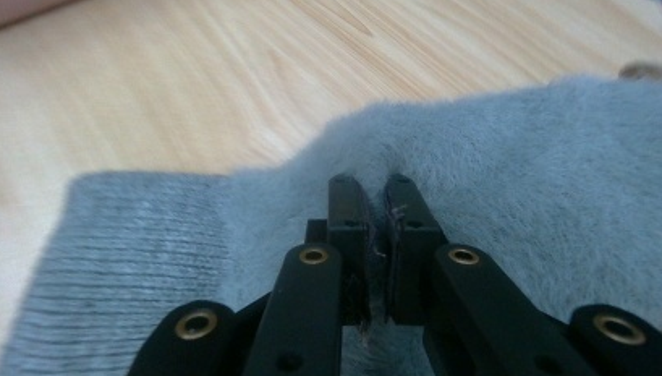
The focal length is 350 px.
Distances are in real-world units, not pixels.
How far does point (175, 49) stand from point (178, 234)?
124 mm

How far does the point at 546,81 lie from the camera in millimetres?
206

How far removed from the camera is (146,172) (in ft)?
0.532

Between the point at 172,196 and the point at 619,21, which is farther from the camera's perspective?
the point at 619,21

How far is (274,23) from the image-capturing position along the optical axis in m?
0.219

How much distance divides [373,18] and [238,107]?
0.109 metres

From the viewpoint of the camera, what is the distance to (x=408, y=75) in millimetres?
203

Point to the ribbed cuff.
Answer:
[112, 268]

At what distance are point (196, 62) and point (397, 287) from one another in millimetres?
178

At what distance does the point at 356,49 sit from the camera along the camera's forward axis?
211 millimetres

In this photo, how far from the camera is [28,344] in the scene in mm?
107

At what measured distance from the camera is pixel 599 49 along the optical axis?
0.223 metres

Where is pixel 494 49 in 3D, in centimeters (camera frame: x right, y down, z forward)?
(10.2, -8.7, 21.8)

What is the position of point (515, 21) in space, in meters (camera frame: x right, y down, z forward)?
(0.123, -0.111, 0.232)

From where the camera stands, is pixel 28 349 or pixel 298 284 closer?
pixel 298 284

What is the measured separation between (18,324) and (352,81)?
0.174m

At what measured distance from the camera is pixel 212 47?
0.676ft
